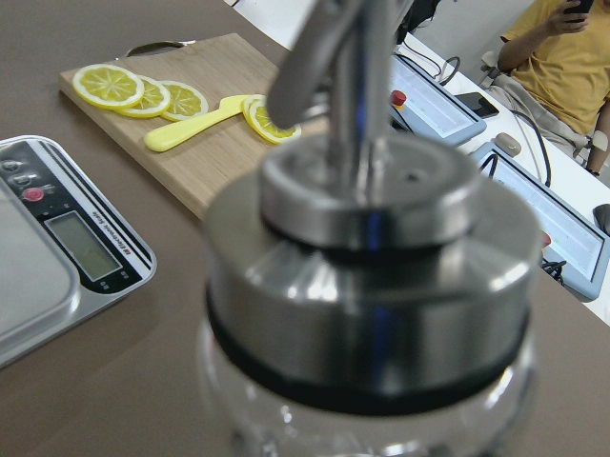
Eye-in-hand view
the spot at x=31, y=265 camera depth	25.0 centimeters
the spot at x=111, y=236 depth estimate	30.0 centimeters
the spot at x=467, y=92 depth from viewpoint	103.3 centimeters
depth to the spot at x=375, y=136	20.0 centimeters
camera range to the spot at x=106, y=386	26.1 centimeters
larger camera distance the spot at x=205, y=331 or the spot at x=441, y=404	the spot at x=205, y=331
